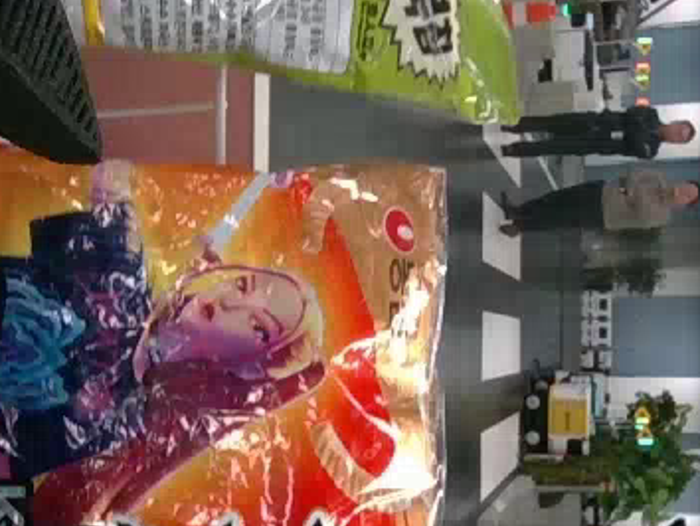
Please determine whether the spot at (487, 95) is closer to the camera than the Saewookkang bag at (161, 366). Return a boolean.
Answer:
False
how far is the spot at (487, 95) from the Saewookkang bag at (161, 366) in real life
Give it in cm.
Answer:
Roughly 14.9 cm.
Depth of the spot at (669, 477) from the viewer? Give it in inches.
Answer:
Roughly 240.0 in.
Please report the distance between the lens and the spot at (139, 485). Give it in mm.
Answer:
Roughly 213 mm.
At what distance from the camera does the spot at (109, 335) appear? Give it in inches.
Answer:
Roughly 8.5 in.
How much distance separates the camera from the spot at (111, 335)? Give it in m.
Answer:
Roughly 0.216 m.
